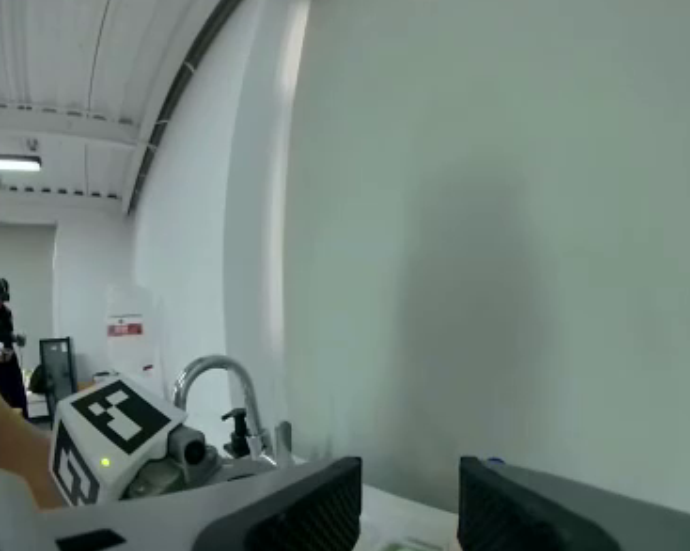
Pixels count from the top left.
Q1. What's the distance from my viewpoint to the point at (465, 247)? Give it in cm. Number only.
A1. 45.4

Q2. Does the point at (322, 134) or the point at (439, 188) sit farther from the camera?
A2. point at (322, 134)

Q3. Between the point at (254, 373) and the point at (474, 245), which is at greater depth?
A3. point at (254, 373)

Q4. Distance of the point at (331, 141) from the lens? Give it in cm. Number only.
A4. 74.7

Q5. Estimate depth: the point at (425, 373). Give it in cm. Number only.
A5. 48.3

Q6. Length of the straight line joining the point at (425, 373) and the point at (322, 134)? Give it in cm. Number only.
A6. 68.3

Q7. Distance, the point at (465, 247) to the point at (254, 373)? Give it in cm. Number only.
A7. 62.9

